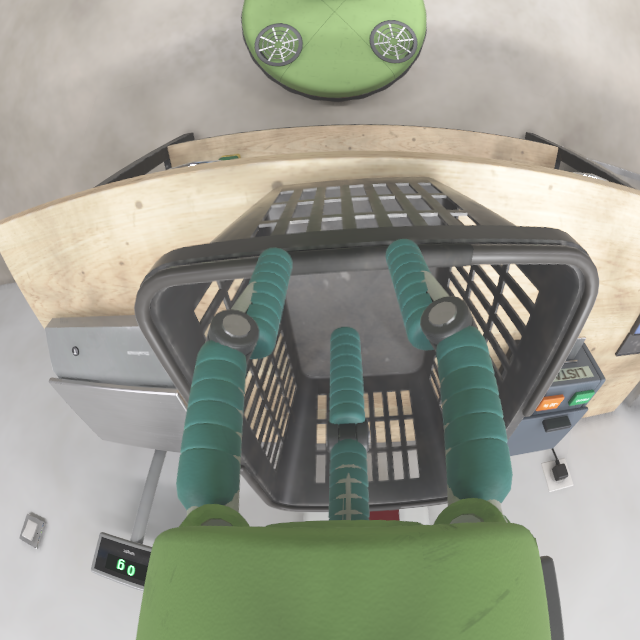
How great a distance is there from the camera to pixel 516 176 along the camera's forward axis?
33.2 centimetres

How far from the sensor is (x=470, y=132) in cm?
83.9

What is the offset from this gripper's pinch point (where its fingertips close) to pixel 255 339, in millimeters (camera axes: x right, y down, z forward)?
(-26, 12, -42)

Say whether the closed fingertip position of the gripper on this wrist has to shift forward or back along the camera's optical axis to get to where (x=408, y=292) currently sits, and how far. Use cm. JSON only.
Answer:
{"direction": "back", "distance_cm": 3.1}

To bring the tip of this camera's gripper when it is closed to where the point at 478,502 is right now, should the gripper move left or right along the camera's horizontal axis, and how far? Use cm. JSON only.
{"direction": "right", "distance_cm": 1.9}

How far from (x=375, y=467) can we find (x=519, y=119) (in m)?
1.330

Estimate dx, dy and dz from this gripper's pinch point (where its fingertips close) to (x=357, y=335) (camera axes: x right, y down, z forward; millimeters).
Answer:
(9, 14, 22)

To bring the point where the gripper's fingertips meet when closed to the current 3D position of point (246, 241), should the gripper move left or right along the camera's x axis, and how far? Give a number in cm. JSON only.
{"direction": "left", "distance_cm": 4.8}

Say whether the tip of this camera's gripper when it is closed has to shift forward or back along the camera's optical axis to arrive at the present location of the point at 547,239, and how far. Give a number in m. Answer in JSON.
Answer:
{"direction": "forward", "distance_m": 0.019}

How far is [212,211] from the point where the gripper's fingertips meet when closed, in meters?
0.319

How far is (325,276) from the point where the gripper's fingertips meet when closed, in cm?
31.7

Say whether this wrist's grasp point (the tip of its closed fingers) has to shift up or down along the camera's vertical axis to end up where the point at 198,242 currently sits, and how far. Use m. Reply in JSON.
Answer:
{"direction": "up", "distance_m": 0.097}

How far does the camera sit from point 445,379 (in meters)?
0.072

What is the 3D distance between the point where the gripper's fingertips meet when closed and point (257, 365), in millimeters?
261

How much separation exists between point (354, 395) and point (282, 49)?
3.250 ft

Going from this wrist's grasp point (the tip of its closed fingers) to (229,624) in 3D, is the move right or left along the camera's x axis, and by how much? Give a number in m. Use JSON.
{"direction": "left", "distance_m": 0.019}

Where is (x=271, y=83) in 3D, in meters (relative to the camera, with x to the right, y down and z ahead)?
(-0.173, -0.841, 0.962)

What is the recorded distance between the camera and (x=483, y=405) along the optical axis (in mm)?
62

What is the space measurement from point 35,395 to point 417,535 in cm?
139.5

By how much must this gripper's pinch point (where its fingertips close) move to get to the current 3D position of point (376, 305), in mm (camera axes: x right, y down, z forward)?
(73, -14, 344)
